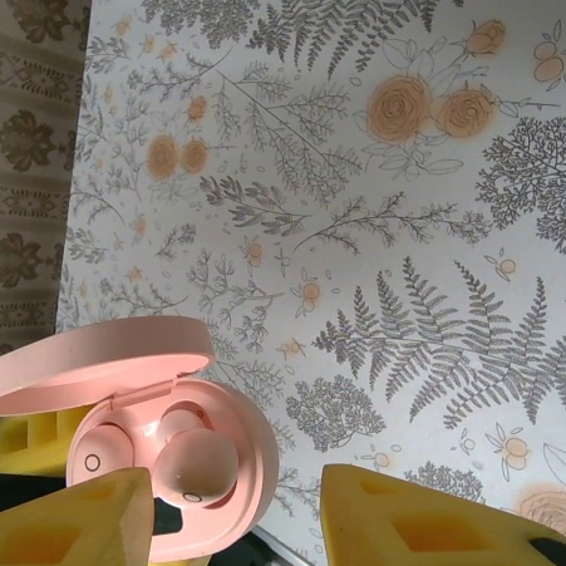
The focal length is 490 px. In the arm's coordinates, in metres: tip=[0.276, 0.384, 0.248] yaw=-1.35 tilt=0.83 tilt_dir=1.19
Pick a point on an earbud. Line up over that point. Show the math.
Earbud: pixel (195, 471)
Going straight down, the gripper lands at: (515, 359)
Gap right in the image ≈ -0.011 m
Gap up in the image ≈ 0.000 m
Image right, in the arm's axes = (cos(yaw), sin(yaw)) = (cos(-1.35), sin(-1.35)) = (0.219, -0.976)
Image up, in the arm's axes = (-sin(yaw), cos(yaw)) = (0.976, 0.219)
Move = gap right × image right + gap up × image up = -0.011 × (0.219, -0.976) + 0.000 × (0.976, 0.219) = (-0.002, 0.011) m
Goal = tip + move = (0.276, 0.384) + (-0.002, 0.011) = (0.274, 0.395) m
Length of the move = √((-0.002)² + 0.011²) = 0.011 m
Lined up before moving (within 0.02 m)? 0.011 < 0.02, so yes
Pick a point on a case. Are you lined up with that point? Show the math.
Case: pixel (142, 385)
Going straight down, the gripper lands at: (515, 359)
Gap right in the image ≈ -0.035 m
Gap up in the image ≈ 0.015 m, after correcting for the viewing angle (in raw pixels, the point is below the landing spot)
Image right, in the arm's axes = (cos(yaw), sin(yaw)) = (cos(-1.35), sin(-1.35)) = (0.219, -0.976)
Image up, in the arm's axes = (-sin(yaw), cos(yaw)) = (0.976, 0.219)
Move = gap right × image right + gap up × image up = -0.035 × (0.219, -0.976) + 0.015 × (0.976, 0.219) = (0.007, 0.037) m
Goal = tip + move = (0.276, 0.384) + (0.007, 0.037) = (0.283, 0.421) m
Length of the move = √(0.007² + 0.037²) = 0.038 m
Lined up (within 0.02 m)? 0.038 ≥ 0.02, so no
